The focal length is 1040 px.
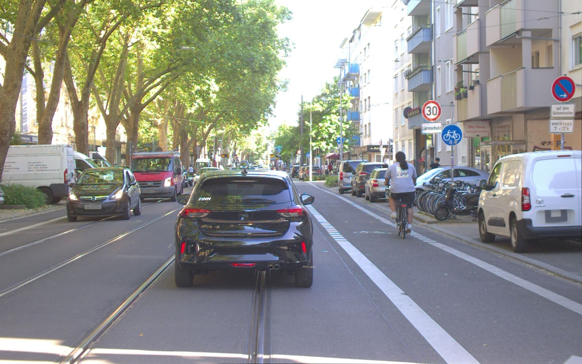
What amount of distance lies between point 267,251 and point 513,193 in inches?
344

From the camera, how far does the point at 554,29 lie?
38.9 meters

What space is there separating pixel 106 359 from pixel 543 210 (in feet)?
38.0

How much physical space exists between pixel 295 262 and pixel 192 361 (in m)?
4.00

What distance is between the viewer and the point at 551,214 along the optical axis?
1797 cm

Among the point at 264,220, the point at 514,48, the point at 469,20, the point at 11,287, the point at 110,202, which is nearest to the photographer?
the point at 264,220

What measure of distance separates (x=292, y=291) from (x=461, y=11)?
48.9 m

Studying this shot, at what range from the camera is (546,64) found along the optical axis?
41.3m

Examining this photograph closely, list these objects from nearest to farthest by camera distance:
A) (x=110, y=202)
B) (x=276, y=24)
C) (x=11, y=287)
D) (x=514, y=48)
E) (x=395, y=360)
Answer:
(x=395, y=360), (x=11, y=287), (x=110, y=202), (x=514, y=48), (x=276, y=24)

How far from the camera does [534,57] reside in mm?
37298

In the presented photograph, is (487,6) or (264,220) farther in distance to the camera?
(487,6)

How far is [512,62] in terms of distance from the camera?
42.6m

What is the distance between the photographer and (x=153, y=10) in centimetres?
6228

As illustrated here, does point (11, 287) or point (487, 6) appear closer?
point (11, 287)

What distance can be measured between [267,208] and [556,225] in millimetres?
7797

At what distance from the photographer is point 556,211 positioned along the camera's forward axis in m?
18.1

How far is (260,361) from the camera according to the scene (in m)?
8.20

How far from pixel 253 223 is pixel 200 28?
51.5 metres

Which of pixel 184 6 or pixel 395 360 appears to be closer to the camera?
pixel 395 360

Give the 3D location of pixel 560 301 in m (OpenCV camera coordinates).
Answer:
(3.09, 1.40, 11.83)

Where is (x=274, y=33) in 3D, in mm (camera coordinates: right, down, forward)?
(-1101, -10602, 76624)

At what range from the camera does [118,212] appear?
2861cm

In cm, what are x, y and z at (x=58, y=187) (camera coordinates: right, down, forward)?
(-944, 36, 4244)
